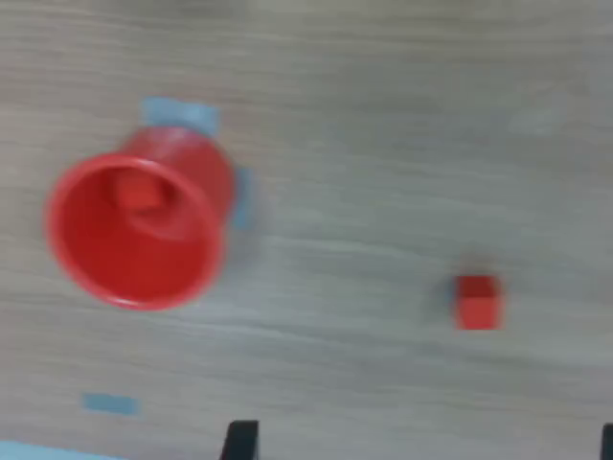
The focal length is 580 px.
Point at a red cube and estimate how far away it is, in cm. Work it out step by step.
Location: (477, 291)
Edge pixels: (478, 275), (478, 329)
Apparent size = 329 − 275 = 54 px
True size ≈ 3.6 cm
Distance = focal length × true size / apparent size = 580 × 3.6 / 54 = 38.7 cm
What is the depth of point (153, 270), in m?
0.36
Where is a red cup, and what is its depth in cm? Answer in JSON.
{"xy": [137, 215], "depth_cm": 37.9}
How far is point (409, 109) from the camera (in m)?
0.34
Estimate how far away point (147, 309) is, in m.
0.33
